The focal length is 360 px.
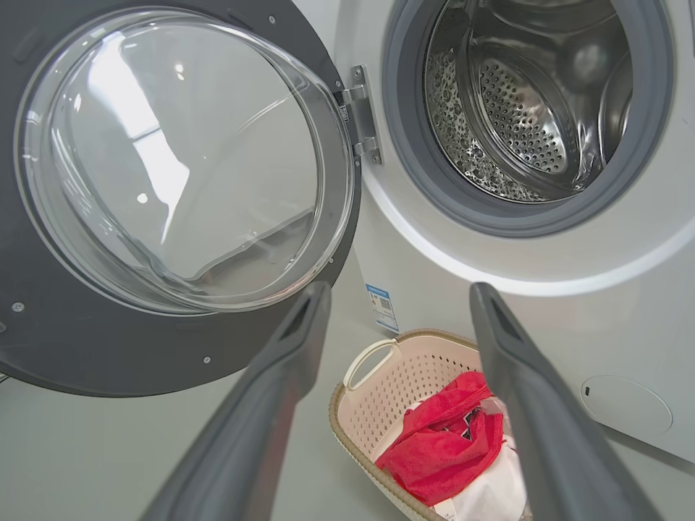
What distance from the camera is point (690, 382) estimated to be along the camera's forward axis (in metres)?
0.354

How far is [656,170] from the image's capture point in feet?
0.979

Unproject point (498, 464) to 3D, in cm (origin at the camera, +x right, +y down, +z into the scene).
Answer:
(19.5, 26.6, 44.4)

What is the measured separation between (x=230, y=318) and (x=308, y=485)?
1.095ft

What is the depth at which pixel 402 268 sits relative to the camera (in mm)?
638

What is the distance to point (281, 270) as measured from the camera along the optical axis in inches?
16.35

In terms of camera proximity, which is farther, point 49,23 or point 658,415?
point 658,415

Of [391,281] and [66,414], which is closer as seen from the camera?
[391,281]

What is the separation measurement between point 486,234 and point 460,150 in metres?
0.126

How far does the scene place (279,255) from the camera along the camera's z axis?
16.22 inches

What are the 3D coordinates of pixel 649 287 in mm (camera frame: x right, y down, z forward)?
(313, 28, 337)

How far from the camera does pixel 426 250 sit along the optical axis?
1.884 feet

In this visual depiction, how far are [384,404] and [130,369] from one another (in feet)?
1.221

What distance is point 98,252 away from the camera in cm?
31.6

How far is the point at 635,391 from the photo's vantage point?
0.412 m

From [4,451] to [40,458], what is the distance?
0.129 m

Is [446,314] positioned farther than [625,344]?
Yes

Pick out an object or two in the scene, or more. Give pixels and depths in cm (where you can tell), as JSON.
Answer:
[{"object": "drum", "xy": [525, 122]}, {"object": "hinge", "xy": [361, 116], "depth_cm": 49.2}]
